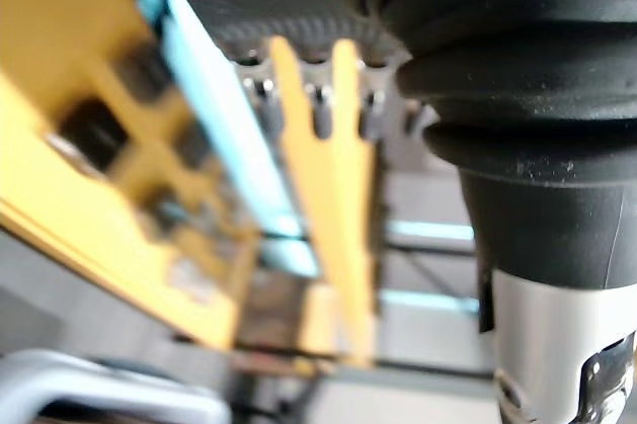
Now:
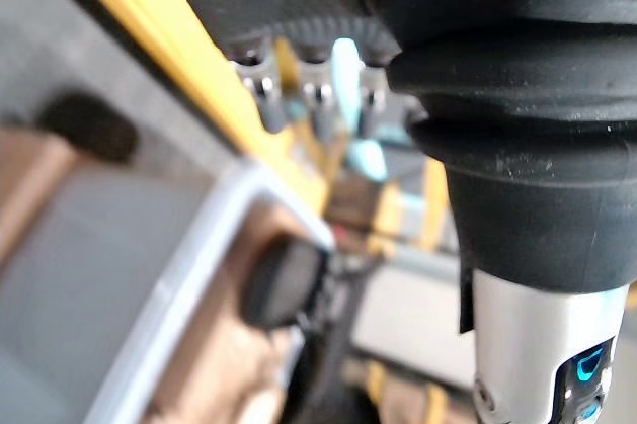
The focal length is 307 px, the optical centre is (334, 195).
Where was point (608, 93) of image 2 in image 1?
on the gripper
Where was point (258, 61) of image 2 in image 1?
on the gripper
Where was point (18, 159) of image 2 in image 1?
out of view
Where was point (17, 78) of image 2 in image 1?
out of view
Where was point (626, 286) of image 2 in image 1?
on the gripper
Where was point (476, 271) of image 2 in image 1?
on the gripper
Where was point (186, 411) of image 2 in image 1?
out of view
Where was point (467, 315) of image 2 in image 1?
on the gripper
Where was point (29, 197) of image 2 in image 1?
out of view
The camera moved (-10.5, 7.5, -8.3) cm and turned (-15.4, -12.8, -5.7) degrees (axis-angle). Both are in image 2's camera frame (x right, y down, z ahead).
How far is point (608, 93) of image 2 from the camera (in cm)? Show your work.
Same point in image 1: it moves with the camera, so can't triangulate
Depth by eye ≈ 4.4 cm
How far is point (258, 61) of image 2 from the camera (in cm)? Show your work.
Same point in image 1: it moves with the camera, so can't triangulate
Depth by eye ≈ 11.9 cm
